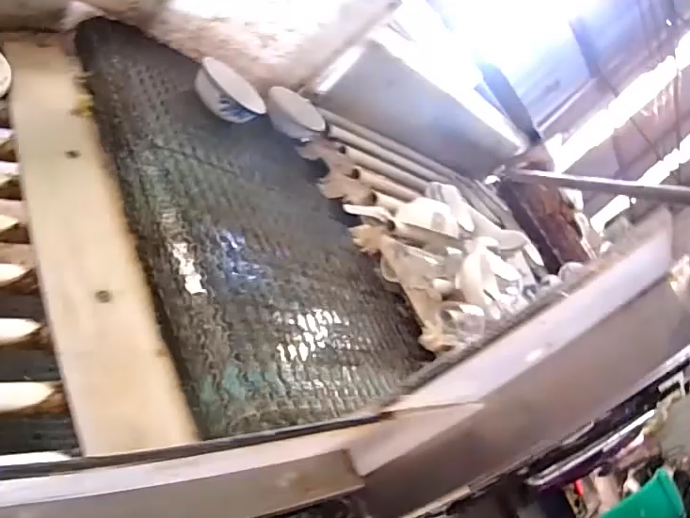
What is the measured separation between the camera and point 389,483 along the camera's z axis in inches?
17.76

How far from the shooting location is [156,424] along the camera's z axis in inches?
15.85

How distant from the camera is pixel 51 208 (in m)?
0.478

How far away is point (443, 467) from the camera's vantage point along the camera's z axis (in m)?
0.484

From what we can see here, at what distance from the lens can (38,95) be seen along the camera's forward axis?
57.1 cm
